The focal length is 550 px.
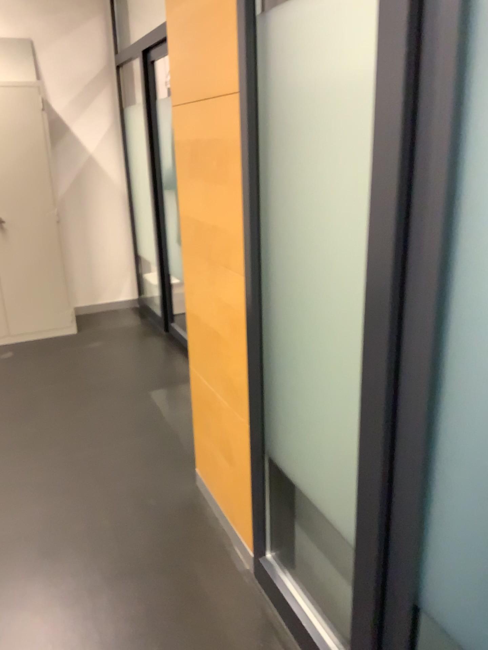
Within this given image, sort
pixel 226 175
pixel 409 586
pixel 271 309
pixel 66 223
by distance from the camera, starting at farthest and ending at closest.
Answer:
pixel 66 223
pixel 226 175
pixel 271 309
pixel 409 586

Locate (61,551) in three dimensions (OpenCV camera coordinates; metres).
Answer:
(-0.68, 0.88, 2.05)

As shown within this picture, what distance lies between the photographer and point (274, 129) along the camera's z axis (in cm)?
139

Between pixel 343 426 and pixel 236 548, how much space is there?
103cm

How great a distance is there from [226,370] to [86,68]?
359cm

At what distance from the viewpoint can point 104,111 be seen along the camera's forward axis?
15.0 ft

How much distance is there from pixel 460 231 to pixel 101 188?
429cm

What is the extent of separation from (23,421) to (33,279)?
1526 mm

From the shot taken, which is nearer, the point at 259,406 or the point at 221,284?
the point at 259,406

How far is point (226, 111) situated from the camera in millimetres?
1551

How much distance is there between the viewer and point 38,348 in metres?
4.13

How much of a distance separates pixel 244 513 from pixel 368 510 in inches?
34.3

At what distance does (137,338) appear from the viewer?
4270 mm

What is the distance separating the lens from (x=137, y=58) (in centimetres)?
457

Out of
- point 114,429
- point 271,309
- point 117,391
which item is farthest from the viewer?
point 117,391

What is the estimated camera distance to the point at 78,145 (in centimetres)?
456

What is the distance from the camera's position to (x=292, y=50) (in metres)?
1.24

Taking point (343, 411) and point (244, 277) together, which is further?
point (244, 277)

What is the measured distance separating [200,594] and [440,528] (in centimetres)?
109

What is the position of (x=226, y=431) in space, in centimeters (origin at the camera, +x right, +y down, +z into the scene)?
(-6, 41, 197)

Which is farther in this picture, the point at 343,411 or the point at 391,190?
the point at 343,411

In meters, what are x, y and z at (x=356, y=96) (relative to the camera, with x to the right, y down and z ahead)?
(0.21, -0.42, 1.03)

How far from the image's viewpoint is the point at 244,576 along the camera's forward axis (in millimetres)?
1910
